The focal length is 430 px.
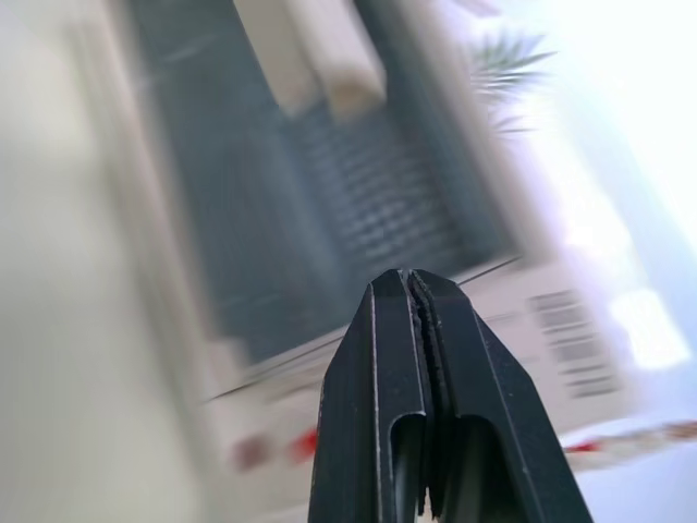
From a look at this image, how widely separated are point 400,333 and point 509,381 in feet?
0.058

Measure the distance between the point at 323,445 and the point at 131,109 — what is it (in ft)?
0.740

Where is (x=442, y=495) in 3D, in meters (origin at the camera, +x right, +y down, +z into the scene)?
(0.015, 0.035, 0.064)

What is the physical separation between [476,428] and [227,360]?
148 millimetres

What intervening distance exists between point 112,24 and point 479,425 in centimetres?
27.7

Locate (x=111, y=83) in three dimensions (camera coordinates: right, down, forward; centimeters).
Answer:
(-12.6, -9.7, 23.1)

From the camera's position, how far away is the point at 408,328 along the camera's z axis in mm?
70

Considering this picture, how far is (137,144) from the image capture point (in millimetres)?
222

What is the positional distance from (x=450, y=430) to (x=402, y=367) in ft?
0.035

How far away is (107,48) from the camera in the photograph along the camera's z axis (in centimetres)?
23.4

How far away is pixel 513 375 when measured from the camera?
0.065 meters

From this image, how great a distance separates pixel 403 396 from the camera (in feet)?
0.198

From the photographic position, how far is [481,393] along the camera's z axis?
2.37 inches

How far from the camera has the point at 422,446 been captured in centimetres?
6.0

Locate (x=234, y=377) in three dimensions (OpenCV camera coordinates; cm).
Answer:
(-4.6, 5.0, 18.4)

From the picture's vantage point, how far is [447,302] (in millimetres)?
76

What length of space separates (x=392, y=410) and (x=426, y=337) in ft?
0.053

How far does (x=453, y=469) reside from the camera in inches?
2.40
